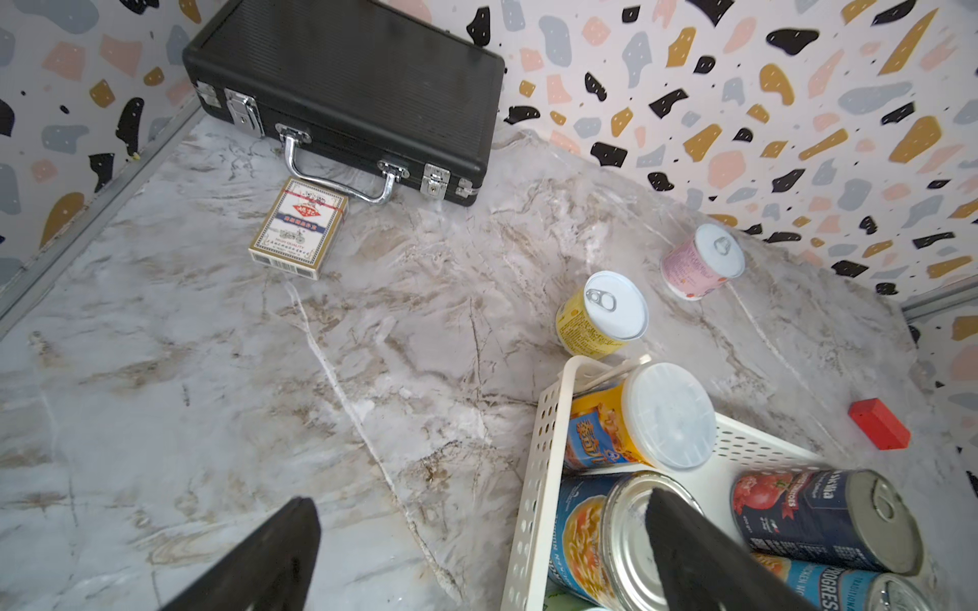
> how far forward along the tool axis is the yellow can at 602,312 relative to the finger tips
24.6cm.
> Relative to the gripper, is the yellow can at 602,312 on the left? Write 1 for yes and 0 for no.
0
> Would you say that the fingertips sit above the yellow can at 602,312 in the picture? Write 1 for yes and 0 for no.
0.
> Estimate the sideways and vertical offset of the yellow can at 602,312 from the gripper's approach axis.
Right: 12.0cm and down: 6.3cm.
